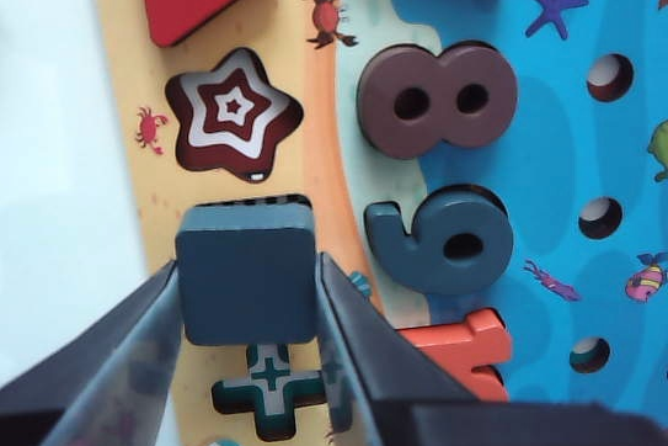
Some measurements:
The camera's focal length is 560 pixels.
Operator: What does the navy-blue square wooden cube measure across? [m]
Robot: Best guess: 0.027m.
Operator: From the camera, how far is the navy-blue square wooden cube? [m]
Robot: 0.112m from the camera.
